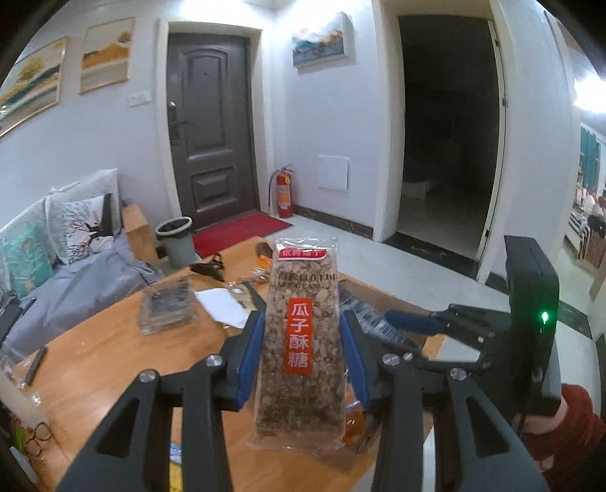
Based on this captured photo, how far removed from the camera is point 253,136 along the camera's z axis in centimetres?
210.7

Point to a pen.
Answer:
[36, 363]

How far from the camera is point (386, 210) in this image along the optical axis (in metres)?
1.680

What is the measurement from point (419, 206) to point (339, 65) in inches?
76.23

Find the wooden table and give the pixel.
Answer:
(99, 363)

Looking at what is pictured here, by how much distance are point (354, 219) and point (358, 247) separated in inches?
11.64

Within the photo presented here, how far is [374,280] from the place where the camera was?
1378 millimetres

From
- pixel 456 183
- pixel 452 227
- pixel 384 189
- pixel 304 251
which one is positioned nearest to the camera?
pixel 304 251

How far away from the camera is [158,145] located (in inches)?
53.04

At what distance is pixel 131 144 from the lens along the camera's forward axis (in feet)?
3.874

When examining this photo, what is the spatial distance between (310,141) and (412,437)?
6.941 feet

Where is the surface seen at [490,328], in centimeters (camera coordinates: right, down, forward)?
(15.4, 5.9, 13.7)

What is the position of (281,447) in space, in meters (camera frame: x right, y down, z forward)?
(-0.011, 0.098, 0.090)

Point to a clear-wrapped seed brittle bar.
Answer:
(301, 337)

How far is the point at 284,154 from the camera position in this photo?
2145mm

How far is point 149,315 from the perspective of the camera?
0.443 m

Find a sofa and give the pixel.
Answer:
(57, 265)

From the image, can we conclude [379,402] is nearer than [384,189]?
Yes

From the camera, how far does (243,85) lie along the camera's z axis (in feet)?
5.895

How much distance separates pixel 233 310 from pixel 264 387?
32.0 centimetres

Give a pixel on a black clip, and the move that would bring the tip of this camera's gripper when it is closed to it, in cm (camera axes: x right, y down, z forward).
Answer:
(208,267), offset (-26.5, -0.4, 49.4)
